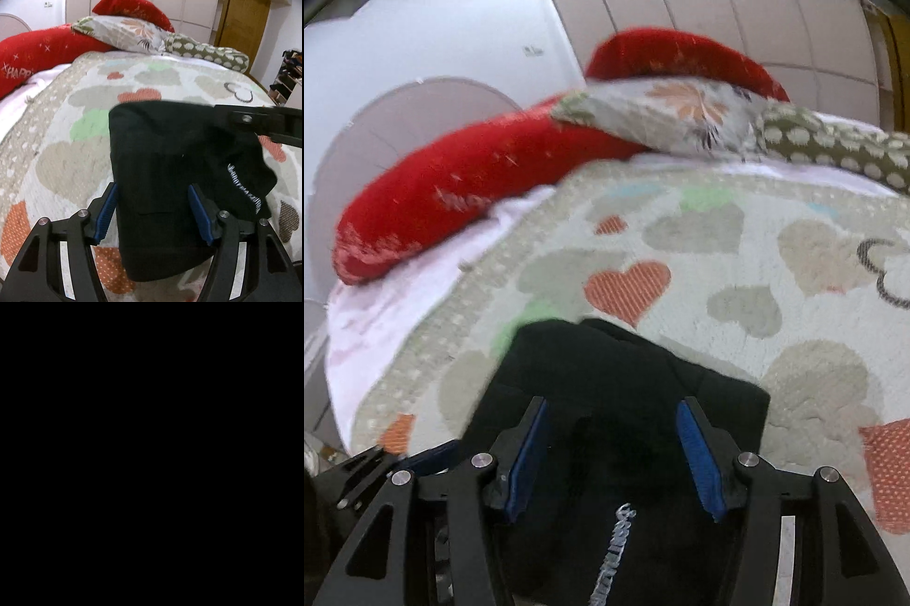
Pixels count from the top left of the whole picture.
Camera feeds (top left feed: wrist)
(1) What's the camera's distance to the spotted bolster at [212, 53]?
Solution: about 49.8 centimetres
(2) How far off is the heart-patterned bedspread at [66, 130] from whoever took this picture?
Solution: about 21.1 centimetres
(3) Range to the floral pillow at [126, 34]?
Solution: about 43.4 centimetres
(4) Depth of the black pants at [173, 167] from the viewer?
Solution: about 13.1 centimetres
